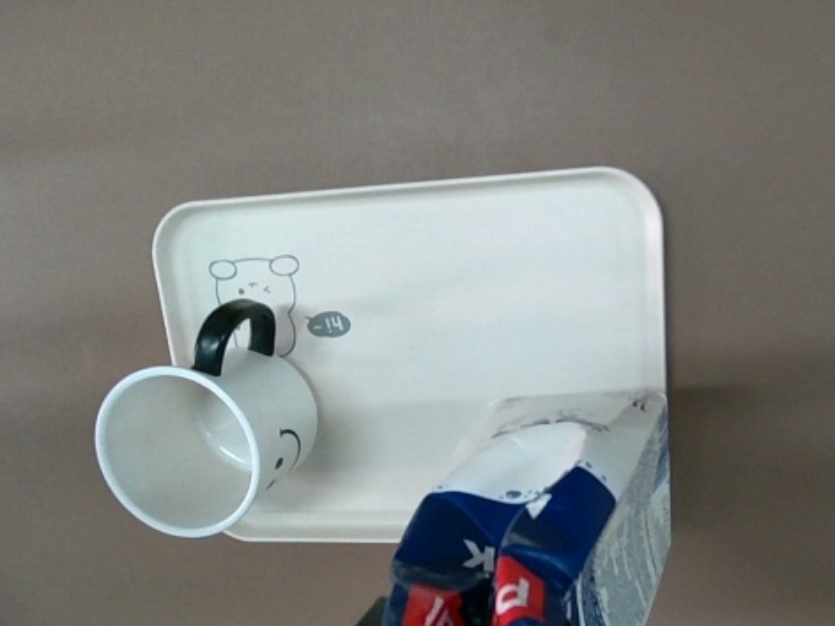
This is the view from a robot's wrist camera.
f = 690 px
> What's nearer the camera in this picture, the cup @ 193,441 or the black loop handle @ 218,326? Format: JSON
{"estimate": "black loop handle"}
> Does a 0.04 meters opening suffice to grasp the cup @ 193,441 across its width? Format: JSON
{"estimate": false}
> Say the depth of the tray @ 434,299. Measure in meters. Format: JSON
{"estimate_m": 0.408}
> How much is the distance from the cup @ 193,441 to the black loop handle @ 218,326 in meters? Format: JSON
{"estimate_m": 0.108}
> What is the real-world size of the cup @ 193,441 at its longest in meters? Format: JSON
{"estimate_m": 0.119}
